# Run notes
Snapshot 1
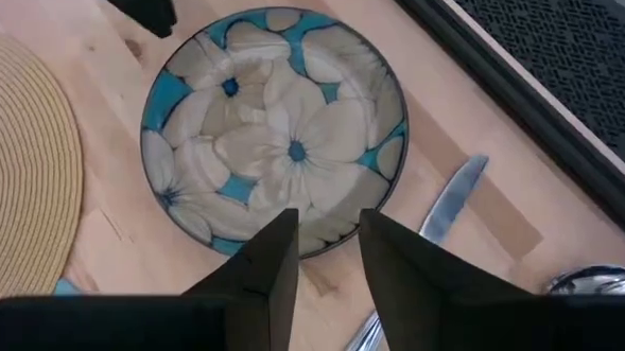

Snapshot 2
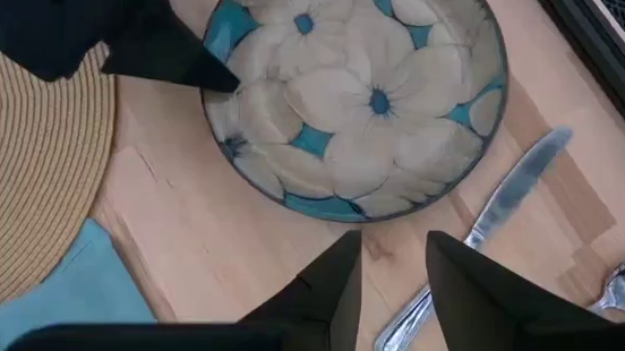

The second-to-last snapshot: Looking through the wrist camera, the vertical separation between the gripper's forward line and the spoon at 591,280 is 106 millimetres down.
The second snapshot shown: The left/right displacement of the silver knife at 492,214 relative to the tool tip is 87 millimetres right.
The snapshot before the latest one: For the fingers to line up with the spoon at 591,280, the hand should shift 196 millimetres right.
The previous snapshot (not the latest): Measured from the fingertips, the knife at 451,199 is 206 millimetres away.
